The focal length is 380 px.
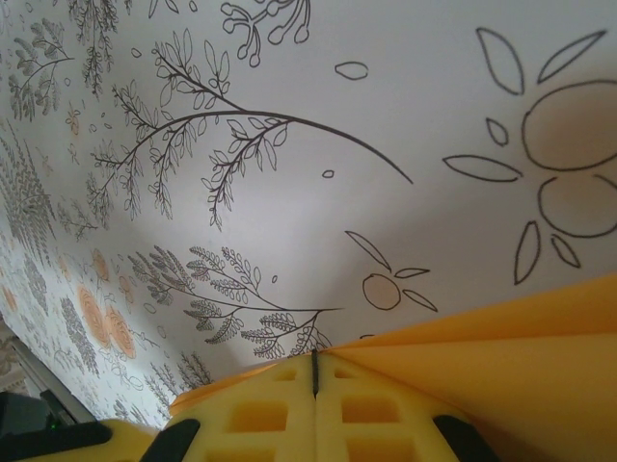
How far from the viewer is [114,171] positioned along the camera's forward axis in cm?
14.4

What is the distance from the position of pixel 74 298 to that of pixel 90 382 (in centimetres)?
9.0

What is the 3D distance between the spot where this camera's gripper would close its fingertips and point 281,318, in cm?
1.7

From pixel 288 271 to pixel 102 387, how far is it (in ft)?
0.811

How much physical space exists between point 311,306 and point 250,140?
0.042 meters

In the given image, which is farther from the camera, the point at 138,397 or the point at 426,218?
the point at 138,397

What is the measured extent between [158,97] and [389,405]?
3.94 inches

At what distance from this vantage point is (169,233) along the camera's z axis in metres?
0.128

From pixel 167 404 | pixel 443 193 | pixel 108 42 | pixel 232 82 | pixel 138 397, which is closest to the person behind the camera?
pixel 443 193

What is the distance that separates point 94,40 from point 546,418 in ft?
0.515

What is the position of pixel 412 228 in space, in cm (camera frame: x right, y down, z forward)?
(1.8, 0.0, 6.6)

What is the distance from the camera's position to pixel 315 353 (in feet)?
0.300

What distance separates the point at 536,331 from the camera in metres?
0.057

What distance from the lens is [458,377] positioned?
0.066 metres

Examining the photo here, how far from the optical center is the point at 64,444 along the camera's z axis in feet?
0.314

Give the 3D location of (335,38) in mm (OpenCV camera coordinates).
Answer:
(4, -34, 66)

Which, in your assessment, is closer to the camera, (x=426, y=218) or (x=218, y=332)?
(x=426, y=218)

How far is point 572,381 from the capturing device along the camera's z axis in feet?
0.175

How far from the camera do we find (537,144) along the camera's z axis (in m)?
0.050

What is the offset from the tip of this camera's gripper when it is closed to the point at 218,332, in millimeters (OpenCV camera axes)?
(-32, -2, 32)

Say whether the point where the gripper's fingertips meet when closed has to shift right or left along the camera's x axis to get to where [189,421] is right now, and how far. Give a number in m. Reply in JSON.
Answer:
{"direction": "left", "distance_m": 0.021}

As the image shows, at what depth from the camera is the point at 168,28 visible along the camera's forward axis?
0.096 meters

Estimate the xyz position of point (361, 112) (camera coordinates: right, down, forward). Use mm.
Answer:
(9, -21, 66)

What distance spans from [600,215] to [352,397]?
0.050 metres

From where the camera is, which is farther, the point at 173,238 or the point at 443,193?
the point at 173,238

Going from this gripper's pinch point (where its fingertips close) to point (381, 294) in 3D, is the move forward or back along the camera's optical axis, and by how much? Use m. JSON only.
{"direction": "back", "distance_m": 0.018}

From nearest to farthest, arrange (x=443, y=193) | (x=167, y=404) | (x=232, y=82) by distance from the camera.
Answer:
(x=443, y=193) < (x=232, y=82) < (x=167, y=404)
